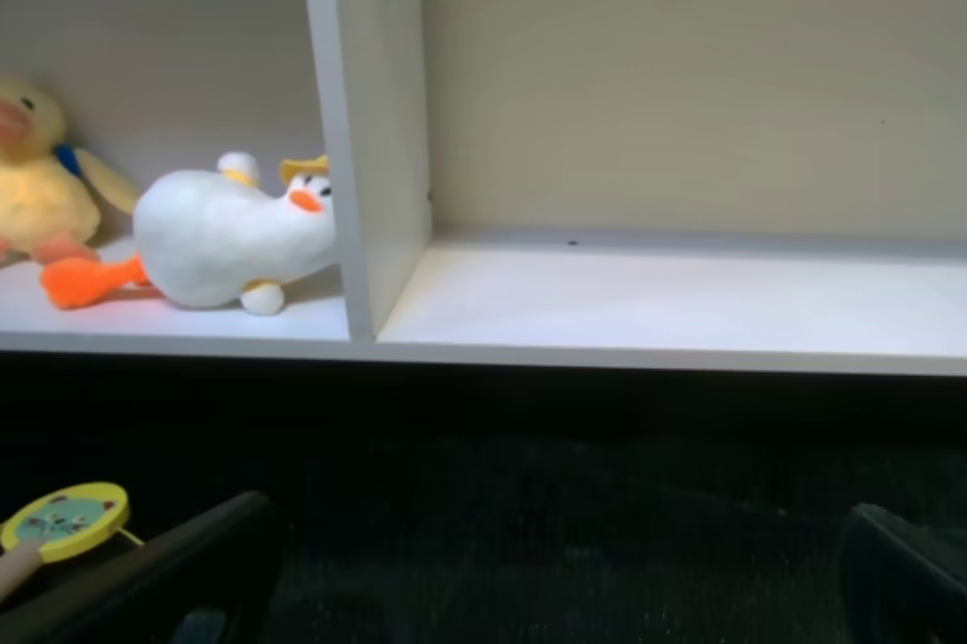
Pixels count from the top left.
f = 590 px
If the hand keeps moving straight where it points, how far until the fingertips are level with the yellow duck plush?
0.290 m.
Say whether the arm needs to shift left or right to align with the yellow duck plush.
Left.
